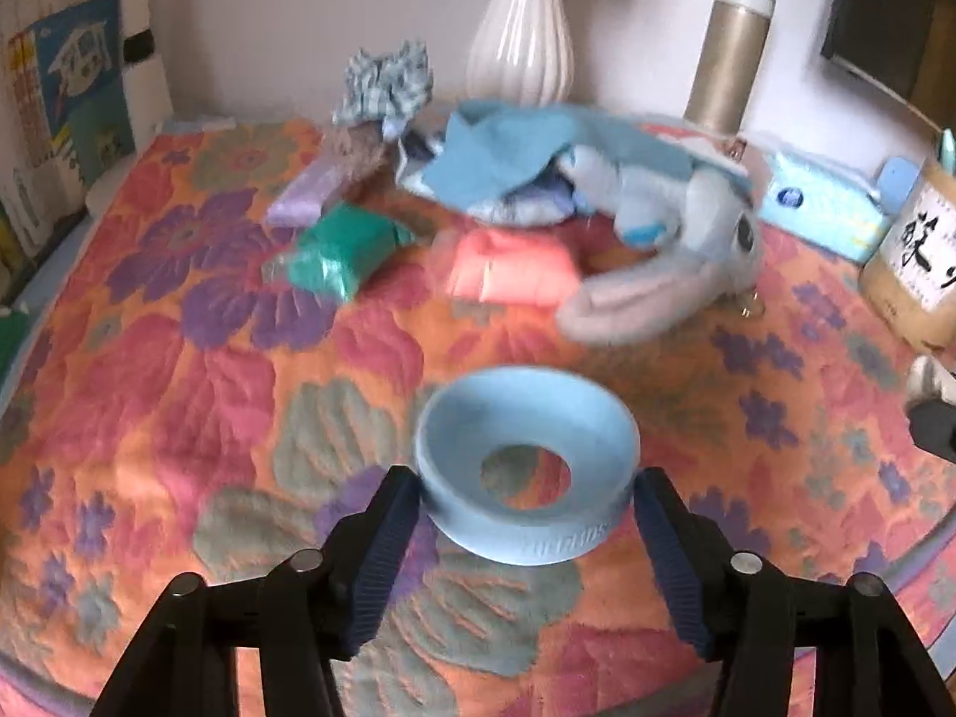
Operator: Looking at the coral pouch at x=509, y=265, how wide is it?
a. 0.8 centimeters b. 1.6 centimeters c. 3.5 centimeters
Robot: c. 3.5 centimeters
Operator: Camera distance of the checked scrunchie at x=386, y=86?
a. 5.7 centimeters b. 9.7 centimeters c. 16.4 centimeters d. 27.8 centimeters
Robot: c. 16.4 centimeters
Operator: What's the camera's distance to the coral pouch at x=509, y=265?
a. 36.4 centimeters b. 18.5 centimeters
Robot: b. 18.5 centimeters
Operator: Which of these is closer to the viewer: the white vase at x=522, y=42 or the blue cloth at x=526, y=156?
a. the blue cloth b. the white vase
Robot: a. the blue cloth
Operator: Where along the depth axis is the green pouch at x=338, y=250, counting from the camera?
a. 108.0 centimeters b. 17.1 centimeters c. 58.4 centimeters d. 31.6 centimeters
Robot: b. 17.1 centimeters
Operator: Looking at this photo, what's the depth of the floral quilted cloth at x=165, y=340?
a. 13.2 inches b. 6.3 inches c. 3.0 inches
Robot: b. 6.3 inches
